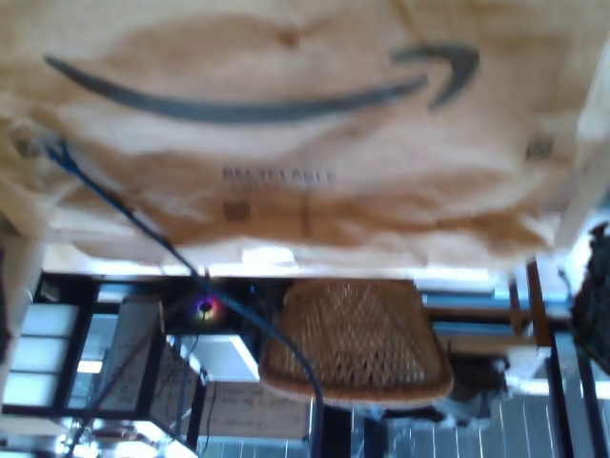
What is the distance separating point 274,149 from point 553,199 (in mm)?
226

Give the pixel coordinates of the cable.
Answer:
(130, 215)

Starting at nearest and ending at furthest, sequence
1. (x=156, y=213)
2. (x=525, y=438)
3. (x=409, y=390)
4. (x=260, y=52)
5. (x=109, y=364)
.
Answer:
(x=260, y=52), (x=156, y=213), (x=409, y=390), (x=109, y=364), (x=525, y=438)

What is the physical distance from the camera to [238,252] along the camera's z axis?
0.55 metres

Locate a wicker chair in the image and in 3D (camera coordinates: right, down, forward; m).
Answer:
(353, 338), at (0.132, 0.275, 1.514)

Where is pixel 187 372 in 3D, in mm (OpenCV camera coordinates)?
(-410, 496, 2071)

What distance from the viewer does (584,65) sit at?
35.7 cm

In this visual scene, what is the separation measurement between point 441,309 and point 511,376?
1.174ft

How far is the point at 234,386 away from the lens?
2510 mm

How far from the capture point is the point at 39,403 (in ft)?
7.96

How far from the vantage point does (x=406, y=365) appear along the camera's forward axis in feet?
4.81

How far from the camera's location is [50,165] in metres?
0.47

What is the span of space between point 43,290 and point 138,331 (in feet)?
1.50

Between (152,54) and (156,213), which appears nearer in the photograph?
(152,54)

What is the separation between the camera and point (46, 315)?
262.9cm

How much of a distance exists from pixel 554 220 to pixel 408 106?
18.6 centimetres

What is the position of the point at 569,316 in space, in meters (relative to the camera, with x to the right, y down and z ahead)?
(1.185, 0.370, 2.600)

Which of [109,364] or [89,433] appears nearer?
[89,433]

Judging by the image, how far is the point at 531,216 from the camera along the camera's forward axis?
488mm
